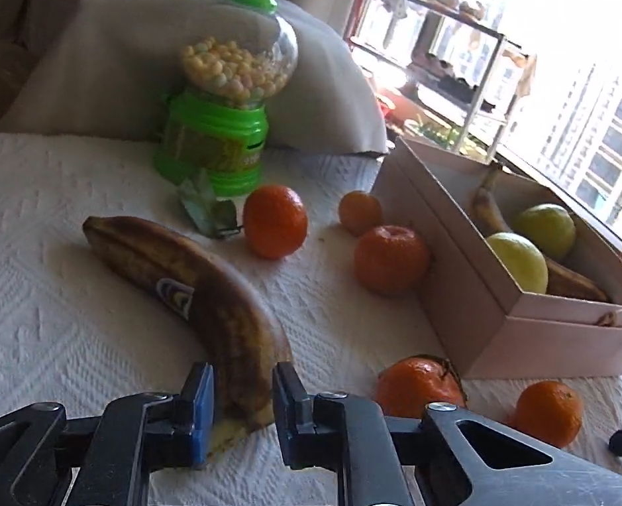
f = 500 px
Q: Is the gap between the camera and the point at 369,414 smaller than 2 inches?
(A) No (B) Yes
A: A
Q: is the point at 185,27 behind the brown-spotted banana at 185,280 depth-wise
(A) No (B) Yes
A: B
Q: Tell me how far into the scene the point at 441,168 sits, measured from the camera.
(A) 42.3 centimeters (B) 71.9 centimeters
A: A
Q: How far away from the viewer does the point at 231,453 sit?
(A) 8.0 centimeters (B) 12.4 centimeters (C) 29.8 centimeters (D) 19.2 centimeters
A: D
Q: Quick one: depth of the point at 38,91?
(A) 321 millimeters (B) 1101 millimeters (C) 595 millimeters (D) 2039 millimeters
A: A
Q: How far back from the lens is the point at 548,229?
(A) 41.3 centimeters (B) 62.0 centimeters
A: A
